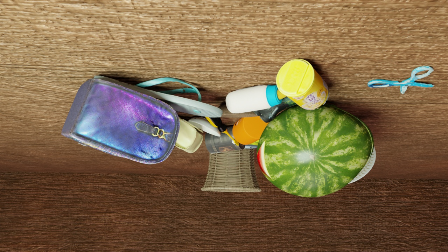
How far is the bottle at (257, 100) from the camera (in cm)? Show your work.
Edge pixels: (227, 108), (281, 98)
True size ≈ 11.6 cm
Size in the image = sqrt((281 - 227)^2 + (108 - 98)^2) = 55 px
Focal length ≈ 320 px
Depth = focal length * true size / size in the image = 320 * 11.6 / 55 = 67.5 cm
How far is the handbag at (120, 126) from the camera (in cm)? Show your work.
Edge pixels: (72, 103), (175, 141)
True size ≈ 22.9 cm
Size in the image = sqrt((175 - 72)^2 + (141 - 103)^2) = 110 px
Depth = focal length * true size / size in the image = 320 * 22.9 / 110 = 66.6 cm
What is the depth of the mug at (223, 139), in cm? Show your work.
Edge pixels: (205, 133), (243, 148)
True size ≈ 13.2 cm
Size in the image = sqrt((243 - 205)^2 + (148 - 133)^2) = 41 px
Depth = focal length * true size / size in the image = 320 * 13.2 / 41 = 103.0 cm
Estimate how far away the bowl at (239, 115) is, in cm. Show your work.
Edge pixels: (220, 105), (256, 116)
True size ≈ 9.2 cm
Size in the image = sqrt((256 - 220)^2 + (116 - 105)^2) = 38 px
Depth = focal length * true size / size in the image = 320 * 9.2 / 38 = 77.5 cm
